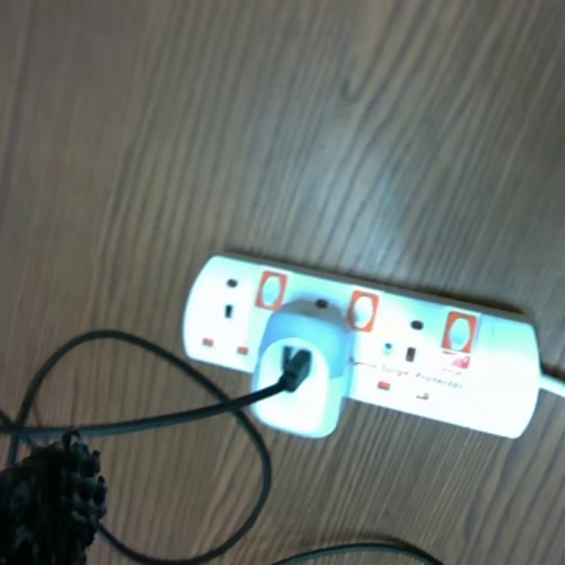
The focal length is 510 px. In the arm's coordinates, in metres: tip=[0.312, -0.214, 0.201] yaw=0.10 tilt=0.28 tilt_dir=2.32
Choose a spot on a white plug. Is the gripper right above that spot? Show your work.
White plug: at (306, 328)
Where the gripper would land: (419, 266)
Gap right in the picture ≈ -0.052 m
Gap up in the picture ≈ -0.023 m
Picture right, in the arm's axes = (cos(yaw), sin(yaw)) = (cos(0.10), sin(0.10)) = (0.995, 0.100)
Picture up, in the arm's axes = (-sin(yaw), cos(yaw)) = (-0.100, 0.995)
Move = gap right × picture right + gap up × picture up = -0.052 × (0.995, 0.100) + (-0.023) × (-0.100, 0.995) = (-0.049, -0.028) m
New position = tip + move = (0.312, -0.214) + (-0.049, -0.028) = (0.263, -0.242) m
Length of the move = √((-0.049)² + (-0.028)²) = 0.056 m
Lined up (within 0.02 m)? 0.056 ≥ 0.02, so no
